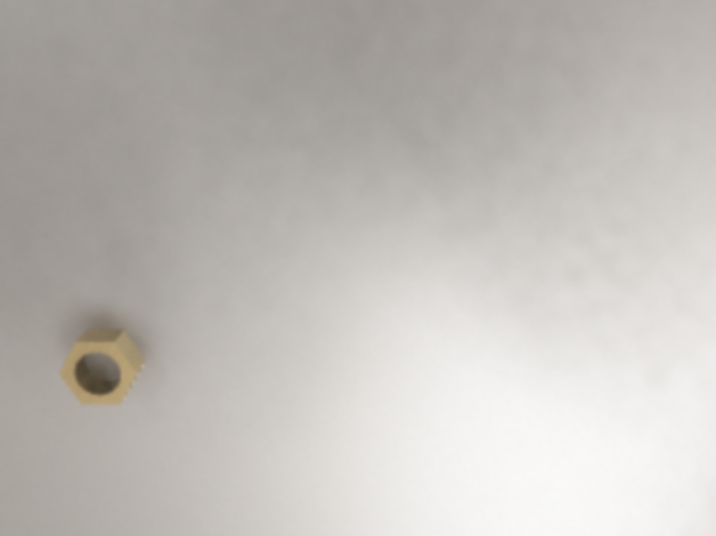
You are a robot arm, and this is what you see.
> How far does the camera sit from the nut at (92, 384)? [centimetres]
18.9 centimetres
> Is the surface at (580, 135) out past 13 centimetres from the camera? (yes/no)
yes
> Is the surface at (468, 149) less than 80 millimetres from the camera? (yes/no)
no
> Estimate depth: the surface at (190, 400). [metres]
0.192 metres
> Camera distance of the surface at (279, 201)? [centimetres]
18.0 centimetres
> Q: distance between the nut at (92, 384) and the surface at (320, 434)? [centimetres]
4.6 centimetres
